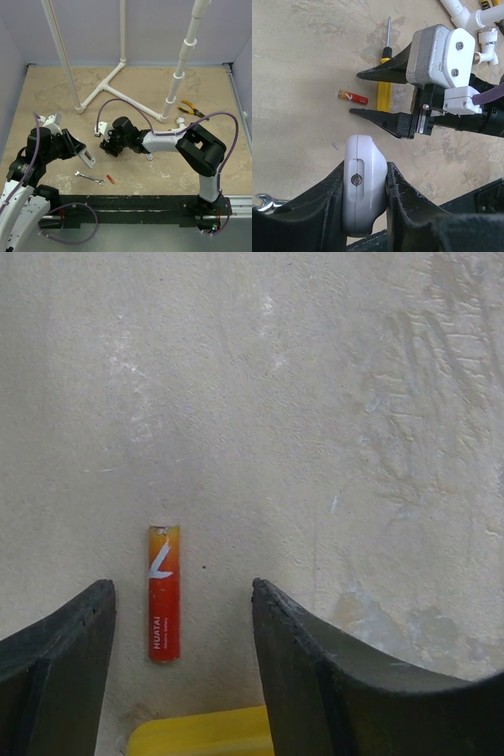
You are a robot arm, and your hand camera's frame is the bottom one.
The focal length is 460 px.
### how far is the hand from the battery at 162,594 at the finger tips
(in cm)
Something like 0.7 cm.

